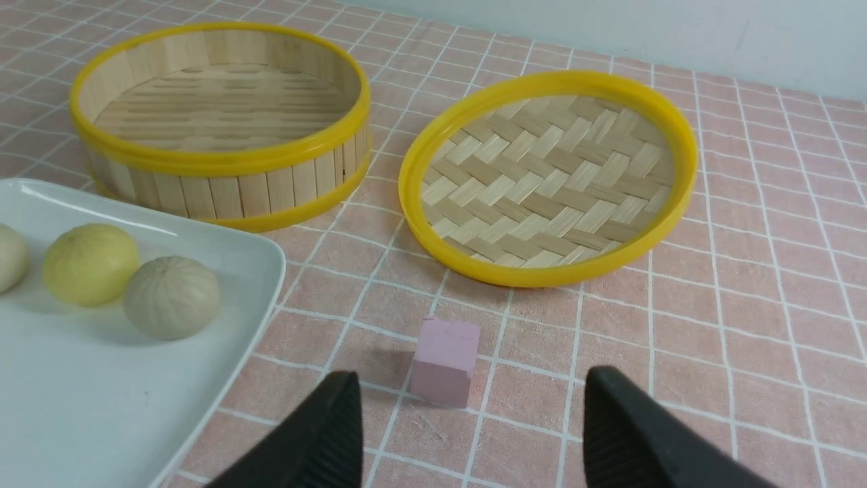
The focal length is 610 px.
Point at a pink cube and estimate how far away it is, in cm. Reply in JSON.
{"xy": [443, 361], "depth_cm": 33.8}
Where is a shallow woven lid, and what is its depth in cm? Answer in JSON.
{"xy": [549, 177], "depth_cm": 49.4}
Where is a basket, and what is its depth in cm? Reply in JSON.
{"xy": [221, 107], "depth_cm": 53.0}
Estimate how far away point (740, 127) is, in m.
0.635
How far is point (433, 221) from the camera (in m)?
0.473
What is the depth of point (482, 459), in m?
0.334
